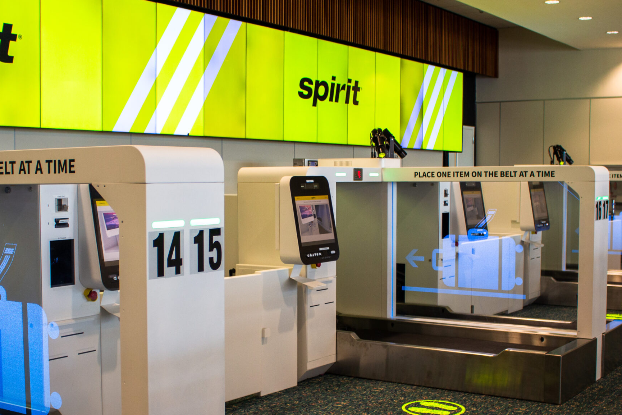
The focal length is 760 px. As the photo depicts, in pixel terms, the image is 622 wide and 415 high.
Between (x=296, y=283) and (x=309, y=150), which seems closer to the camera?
(x=296, y=283)

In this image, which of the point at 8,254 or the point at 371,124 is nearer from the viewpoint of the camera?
the point at 8,254

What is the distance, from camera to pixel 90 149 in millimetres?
1844

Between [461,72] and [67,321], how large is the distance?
10.3 metres

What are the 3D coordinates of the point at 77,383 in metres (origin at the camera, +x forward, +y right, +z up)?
(2.97, -0.93, -0.70)

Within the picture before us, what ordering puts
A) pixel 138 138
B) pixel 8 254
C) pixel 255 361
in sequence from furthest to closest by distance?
1. pixel 138 138
2. pixel 255 361
3. pixel 8 254

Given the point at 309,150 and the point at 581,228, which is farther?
the point at 309,150

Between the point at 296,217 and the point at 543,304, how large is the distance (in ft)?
6.68

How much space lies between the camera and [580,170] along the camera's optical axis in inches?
187

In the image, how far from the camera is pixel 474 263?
224 inches

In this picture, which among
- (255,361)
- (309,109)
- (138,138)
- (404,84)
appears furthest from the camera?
(404,84)

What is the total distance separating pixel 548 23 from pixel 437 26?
1.73m

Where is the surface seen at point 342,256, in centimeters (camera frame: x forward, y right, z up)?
(581, 24, -37)

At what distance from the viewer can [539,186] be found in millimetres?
5236

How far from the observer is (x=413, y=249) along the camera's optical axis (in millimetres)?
5730

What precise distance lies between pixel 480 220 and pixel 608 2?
15.5 ft

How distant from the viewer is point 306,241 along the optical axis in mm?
4621

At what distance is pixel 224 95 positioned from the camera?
25.3 ft

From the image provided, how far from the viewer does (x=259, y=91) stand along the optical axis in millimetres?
8194

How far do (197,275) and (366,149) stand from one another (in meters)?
8.53

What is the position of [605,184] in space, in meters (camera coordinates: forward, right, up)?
(4.90, 1.84, 0.14)

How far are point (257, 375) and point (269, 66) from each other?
4610 millimetres

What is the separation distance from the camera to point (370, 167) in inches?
219
